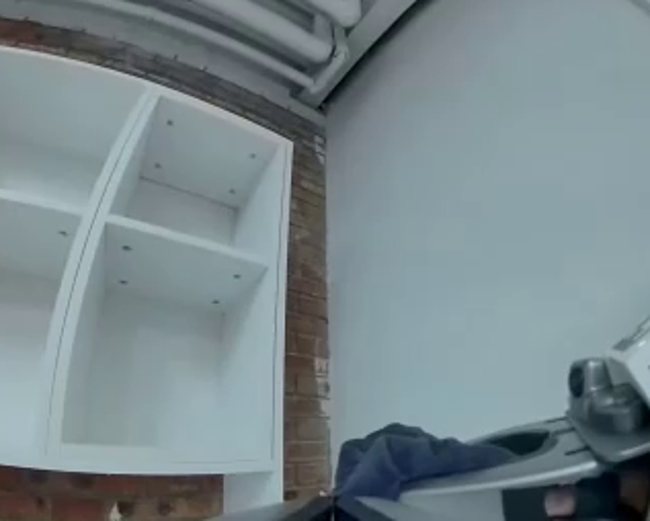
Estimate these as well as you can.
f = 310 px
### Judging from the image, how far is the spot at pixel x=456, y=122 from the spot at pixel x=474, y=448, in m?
About 0.849 m

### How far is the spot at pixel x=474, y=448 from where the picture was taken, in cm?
About 13.0 cm

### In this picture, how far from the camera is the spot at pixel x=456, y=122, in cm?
About 78.8 cm

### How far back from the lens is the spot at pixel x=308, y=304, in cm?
About 91.9 cm

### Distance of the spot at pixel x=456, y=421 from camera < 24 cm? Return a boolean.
False

